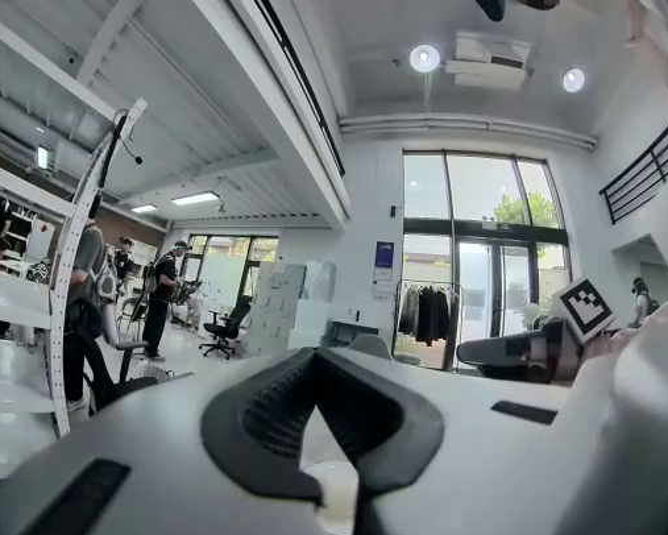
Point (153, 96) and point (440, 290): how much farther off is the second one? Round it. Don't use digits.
Six feet.
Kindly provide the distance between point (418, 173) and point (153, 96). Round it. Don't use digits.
Fifteen feet.
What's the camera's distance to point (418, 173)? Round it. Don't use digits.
Twelve feet.
